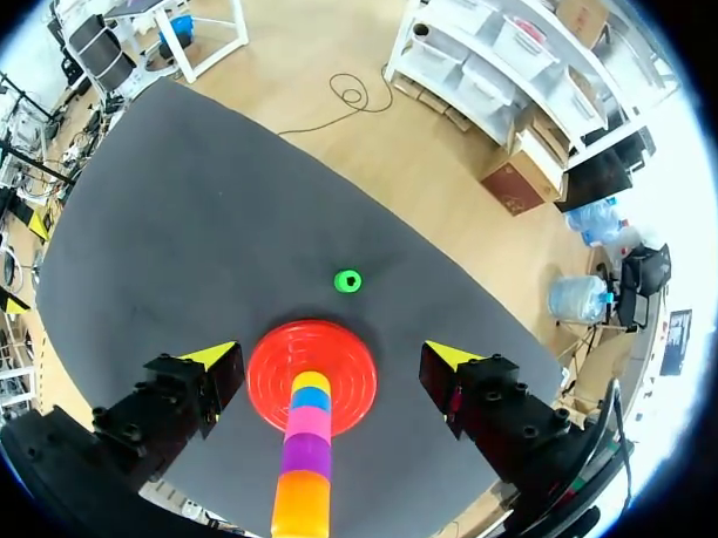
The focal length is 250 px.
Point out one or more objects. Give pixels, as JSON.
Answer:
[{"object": "orange cylinder", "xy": [302, 506]}]

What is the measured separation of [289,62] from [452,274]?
65.54 inches

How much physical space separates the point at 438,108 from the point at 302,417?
1.59m

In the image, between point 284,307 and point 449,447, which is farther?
point 449,447

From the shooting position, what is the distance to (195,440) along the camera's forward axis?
0.27 metres

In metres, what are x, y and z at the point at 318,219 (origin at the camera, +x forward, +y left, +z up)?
(0.330, 0.055, 0.067)

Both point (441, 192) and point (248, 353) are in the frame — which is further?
point (441, 192)

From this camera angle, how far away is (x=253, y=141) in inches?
12.72

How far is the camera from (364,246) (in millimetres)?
337

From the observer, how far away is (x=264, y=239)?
1.037ft

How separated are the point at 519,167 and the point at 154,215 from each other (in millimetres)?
1350

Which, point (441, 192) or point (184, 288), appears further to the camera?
point (441, 192)

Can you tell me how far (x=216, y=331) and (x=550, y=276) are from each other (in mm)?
1789

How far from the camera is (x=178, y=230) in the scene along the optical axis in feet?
0.97

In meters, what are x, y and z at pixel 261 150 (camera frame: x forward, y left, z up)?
(0.324, 0.146, 0.179)

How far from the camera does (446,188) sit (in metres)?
1.20

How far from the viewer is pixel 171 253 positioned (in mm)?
290

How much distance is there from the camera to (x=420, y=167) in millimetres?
1191
